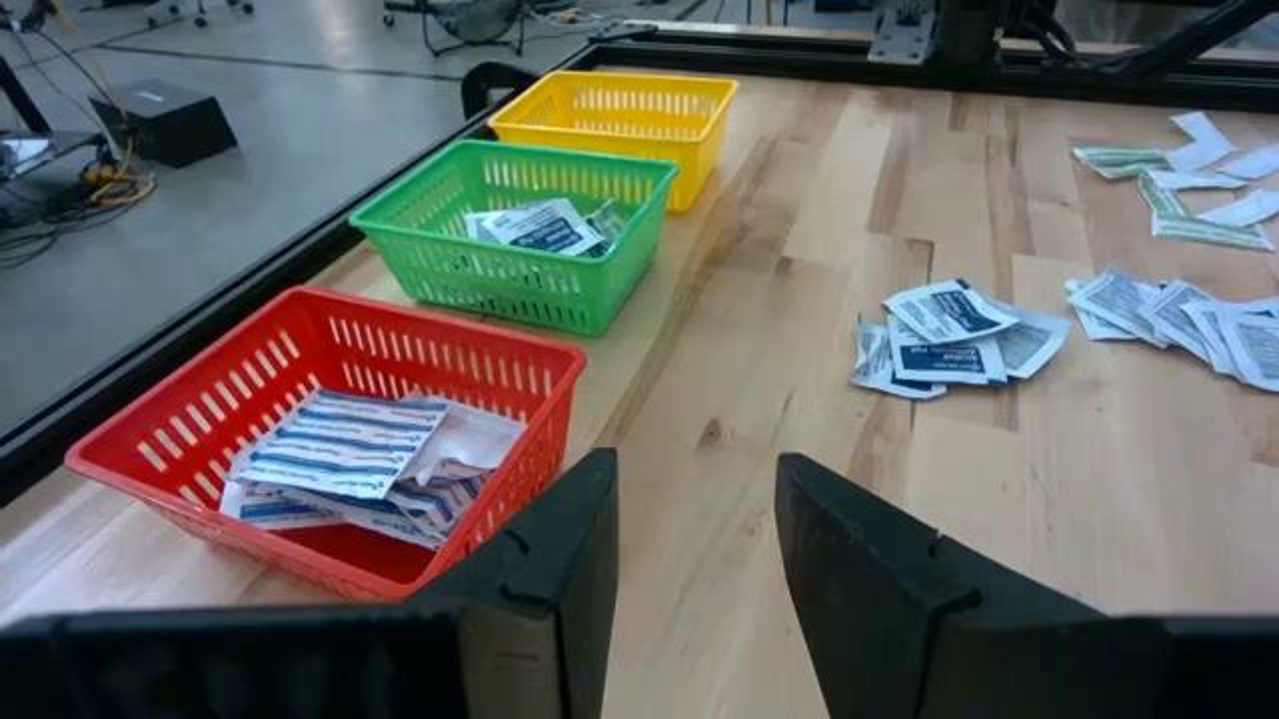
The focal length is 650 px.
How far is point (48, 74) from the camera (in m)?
3.283
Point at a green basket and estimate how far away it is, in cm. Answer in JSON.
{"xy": [526, 286], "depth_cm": 33.0}
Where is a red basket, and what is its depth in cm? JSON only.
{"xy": [330, 340], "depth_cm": 29.9}
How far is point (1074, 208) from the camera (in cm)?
42.3
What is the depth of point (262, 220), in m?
2.271
